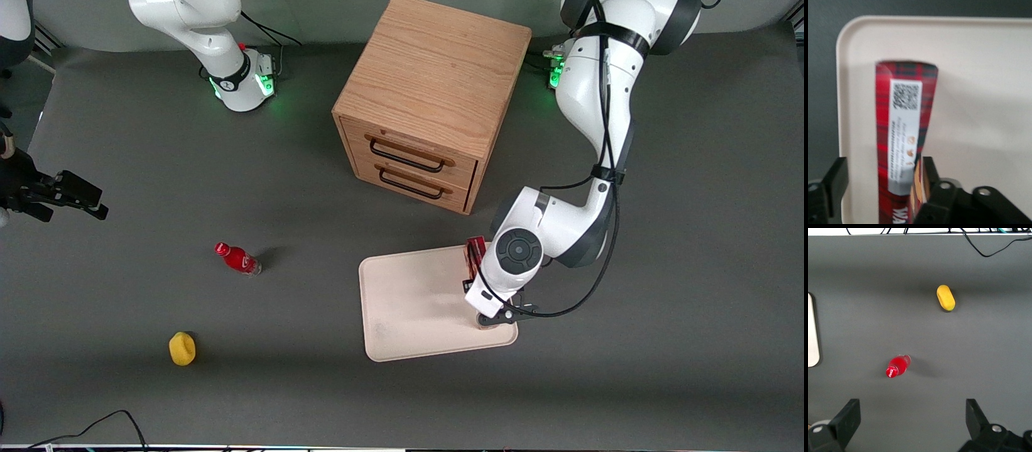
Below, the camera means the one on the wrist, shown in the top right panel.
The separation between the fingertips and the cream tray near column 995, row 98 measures 14.7 centimetres.
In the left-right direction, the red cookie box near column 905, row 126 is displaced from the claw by 1.6 centimetres right.
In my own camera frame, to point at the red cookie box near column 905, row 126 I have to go up.
